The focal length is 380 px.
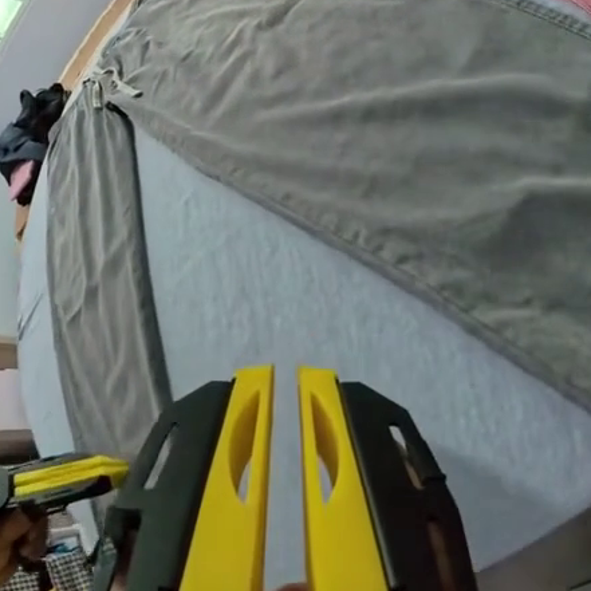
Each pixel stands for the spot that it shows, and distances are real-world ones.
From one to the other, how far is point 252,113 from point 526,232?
377 millimetres

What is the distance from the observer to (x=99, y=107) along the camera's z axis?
885 millimetres

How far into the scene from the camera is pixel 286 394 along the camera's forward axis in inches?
13.27

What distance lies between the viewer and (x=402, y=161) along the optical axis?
0.332m

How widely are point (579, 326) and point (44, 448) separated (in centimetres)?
108.8

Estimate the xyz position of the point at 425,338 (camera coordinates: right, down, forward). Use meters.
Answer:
(0.103, 0.031, 0.284)

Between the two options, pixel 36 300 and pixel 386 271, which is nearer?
pixel 386 271

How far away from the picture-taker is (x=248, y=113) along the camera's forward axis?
0.491 m

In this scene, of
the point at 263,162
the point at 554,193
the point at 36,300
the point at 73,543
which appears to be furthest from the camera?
the point at 73,543

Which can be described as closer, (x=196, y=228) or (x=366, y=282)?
(x=366, y=282)

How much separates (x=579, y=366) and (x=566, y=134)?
183 mm

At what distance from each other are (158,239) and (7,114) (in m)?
4.321

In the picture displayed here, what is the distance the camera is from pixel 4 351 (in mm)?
3078

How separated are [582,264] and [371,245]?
17.0 cm

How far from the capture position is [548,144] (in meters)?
0.255

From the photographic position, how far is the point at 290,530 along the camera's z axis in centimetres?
31.4

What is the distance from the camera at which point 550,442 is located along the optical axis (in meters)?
0.208

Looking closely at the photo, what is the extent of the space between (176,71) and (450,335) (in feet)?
2.329

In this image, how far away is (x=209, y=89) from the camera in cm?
57.2

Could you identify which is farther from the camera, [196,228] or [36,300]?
[36,300]

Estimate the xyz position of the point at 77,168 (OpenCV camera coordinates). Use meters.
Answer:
(-0.554, -0.358, 0.873)

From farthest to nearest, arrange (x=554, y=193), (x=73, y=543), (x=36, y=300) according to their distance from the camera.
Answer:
(x=73, y=543), (x=36, y=300), (x=554, y=193)

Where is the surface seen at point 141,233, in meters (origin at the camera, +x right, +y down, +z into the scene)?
(-0.253, -0.111, 0.599)
